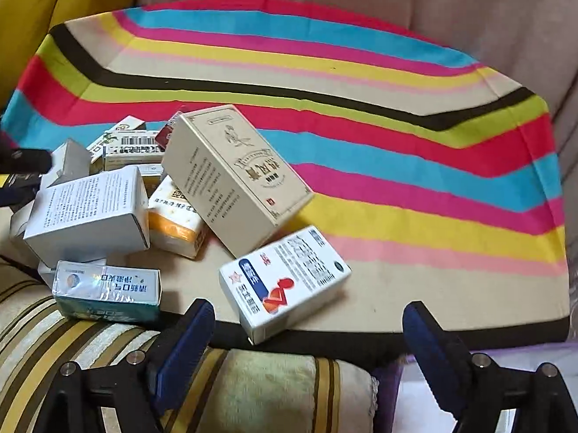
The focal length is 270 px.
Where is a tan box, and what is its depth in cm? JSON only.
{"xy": [228, 171], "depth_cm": 14.9}
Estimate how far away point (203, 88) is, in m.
0.372
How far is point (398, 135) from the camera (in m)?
0.365
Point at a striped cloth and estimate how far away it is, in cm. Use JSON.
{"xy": [427, 157], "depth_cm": 34.0}
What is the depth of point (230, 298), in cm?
14.5
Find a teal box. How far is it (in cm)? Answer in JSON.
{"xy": [91, 292], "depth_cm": 11.3}
